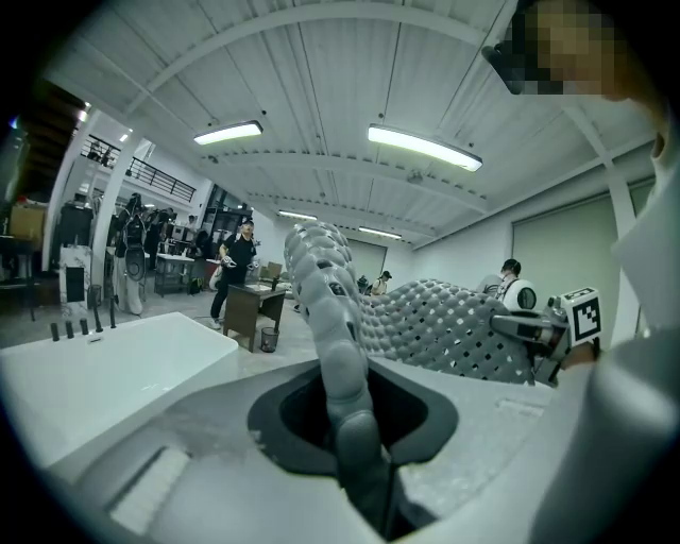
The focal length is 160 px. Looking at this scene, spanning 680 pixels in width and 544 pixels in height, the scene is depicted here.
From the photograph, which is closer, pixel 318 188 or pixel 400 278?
pixel 318 188

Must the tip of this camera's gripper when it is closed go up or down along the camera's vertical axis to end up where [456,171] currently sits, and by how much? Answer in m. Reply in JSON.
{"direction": "up", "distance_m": 1.465}

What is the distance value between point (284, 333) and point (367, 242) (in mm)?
3475

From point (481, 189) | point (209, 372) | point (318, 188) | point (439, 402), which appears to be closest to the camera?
point (439, 402)

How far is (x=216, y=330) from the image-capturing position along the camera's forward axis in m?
1.822

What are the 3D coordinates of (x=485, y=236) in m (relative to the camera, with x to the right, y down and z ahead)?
(2.486, -0.707, 2.254)

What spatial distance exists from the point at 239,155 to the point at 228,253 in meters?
1.857

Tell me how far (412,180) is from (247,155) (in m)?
2.710

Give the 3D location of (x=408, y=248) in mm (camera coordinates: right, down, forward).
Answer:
(1923, -843, 4544)

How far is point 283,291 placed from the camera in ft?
7.527

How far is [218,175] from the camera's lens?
9.408 feet

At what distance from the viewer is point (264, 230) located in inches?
187.45

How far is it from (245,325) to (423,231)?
420.9cm

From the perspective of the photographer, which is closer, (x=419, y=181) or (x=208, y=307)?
(x=419, y=181)

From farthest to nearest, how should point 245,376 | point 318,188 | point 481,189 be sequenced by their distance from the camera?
point 318,188
point 481,189
point 245,376

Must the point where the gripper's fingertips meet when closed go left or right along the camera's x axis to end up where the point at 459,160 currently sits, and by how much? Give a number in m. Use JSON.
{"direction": "right", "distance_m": 1.129}

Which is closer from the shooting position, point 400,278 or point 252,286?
point 252,286

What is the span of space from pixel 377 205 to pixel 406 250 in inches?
69.55

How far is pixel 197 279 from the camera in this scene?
9.195ft

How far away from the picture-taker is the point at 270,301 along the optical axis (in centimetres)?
234.1

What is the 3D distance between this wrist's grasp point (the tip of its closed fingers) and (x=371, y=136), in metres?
1.809

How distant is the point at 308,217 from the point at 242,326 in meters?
3.428

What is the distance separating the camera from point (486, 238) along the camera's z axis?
7.306 ft

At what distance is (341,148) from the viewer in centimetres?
185.9

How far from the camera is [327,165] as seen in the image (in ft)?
6.825

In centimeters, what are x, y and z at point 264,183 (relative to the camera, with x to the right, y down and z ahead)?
(-188.7, -221.4, 327.6)

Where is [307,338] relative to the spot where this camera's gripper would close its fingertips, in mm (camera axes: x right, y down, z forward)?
(-599, 965, 2399)
